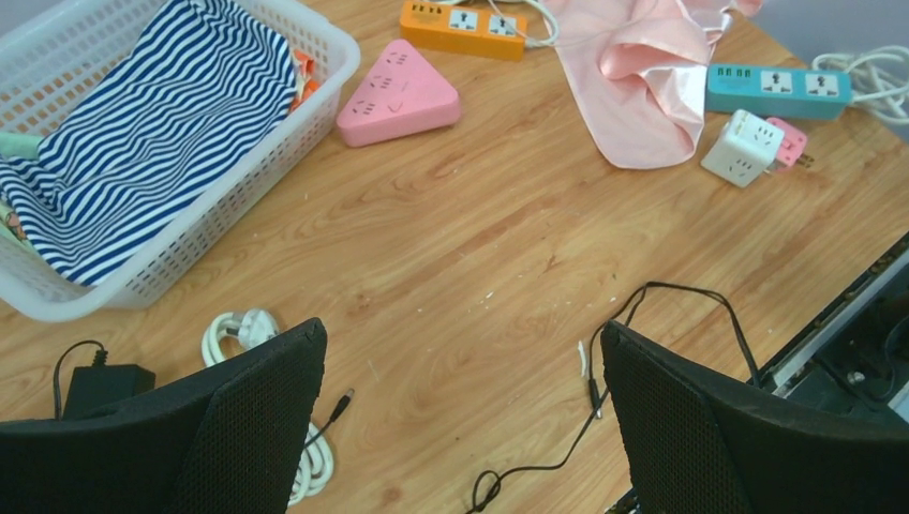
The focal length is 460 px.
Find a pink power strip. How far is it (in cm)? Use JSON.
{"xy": [405, 101], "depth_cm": 50.3}
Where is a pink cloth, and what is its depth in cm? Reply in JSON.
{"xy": [636, 43], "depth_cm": 56.3}
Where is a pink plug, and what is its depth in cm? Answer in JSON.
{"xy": [790, 152], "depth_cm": 55.1}
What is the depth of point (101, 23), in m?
0.456
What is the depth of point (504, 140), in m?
0.542
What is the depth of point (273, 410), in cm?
10.8
